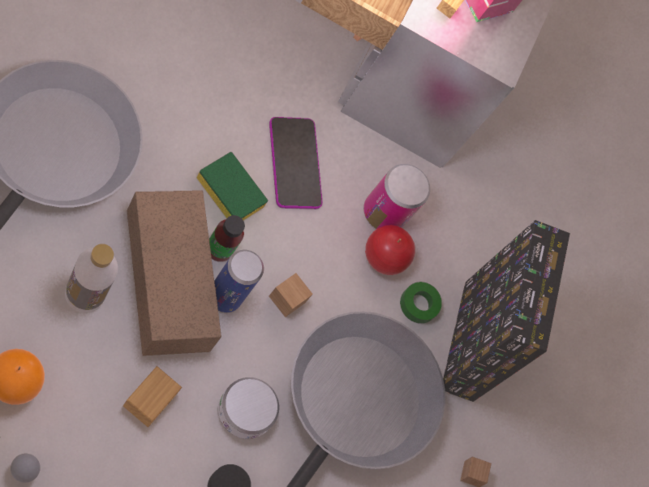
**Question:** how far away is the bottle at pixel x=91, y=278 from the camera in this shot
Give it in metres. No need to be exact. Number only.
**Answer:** 2.0

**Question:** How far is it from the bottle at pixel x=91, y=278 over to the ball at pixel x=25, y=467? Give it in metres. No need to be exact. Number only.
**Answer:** 0.3

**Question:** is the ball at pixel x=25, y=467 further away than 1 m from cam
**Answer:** Yes.

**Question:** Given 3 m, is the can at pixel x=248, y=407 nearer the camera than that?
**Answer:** Yes.

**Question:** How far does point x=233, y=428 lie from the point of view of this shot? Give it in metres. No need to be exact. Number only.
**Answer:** 2.1

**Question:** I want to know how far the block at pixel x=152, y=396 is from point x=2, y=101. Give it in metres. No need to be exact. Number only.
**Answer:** 0.5

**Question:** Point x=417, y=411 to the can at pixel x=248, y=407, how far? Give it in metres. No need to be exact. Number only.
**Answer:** 0.3

